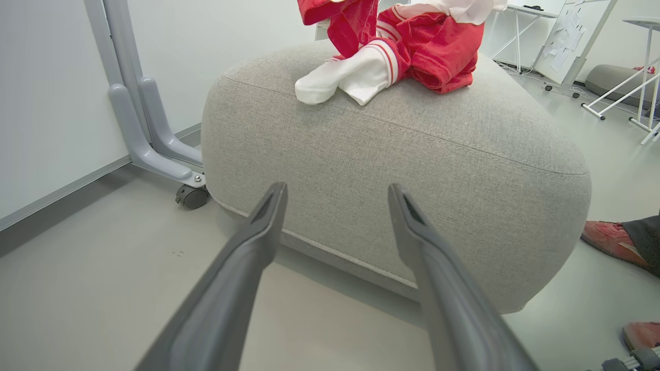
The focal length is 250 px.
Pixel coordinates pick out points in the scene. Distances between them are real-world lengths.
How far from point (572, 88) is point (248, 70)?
318.9cm

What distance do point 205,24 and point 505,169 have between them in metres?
0.759

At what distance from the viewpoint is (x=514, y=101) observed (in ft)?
1.099

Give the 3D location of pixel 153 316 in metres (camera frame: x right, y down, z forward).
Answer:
(-0.275, 0.217, 0.378)

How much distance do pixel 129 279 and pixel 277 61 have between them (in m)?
0.440

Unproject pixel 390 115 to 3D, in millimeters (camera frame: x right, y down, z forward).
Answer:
(71, -74, 299)

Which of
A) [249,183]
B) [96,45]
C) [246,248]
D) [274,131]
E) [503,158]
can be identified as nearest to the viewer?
[246,248]

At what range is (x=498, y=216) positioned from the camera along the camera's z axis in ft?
0.900

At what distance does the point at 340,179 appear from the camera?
315 mm

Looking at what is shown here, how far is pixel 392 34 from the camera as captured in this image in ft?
1.118

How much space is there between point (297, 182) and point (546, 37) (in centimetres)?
364.7

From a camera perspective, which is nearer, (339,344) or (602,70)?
(339,344)

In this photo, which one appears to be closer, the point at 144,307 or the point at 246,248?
the point at 246,248

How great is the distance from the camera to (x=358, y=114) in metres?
0.304

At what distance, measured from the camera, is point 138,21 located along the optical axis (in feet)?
1.634

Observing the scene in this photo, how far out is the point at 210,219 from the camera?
21.64 inches

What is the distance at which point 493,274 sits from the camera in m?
0.303

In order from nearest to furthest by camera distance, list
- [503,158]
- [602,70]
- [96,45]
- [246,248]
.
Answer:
[246,248], [503,158], [96,45], [602,70]

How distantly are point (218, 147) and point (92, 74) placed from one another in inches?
12.80

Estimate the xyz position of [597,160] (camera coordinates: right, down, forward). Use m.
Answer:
(1.334, -0.084, 1.196)

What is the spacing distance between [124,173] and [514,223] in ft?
2.645

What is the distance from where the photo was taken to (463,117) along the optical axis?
29.5 cm

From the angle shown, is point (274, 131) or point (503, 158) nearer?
point (503, 158)
